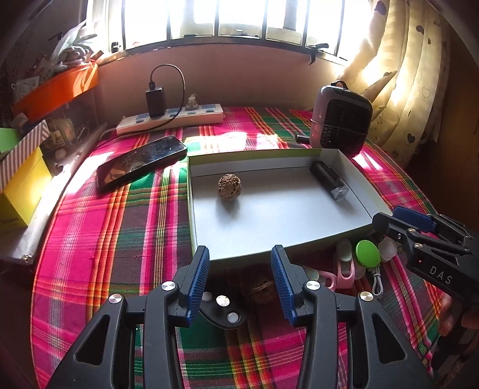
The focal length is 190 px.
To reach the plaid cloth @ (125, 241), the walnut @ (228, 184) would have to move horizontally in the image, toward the left.
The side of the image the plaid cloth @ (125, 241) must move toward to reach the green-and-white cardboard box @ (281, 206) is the right.
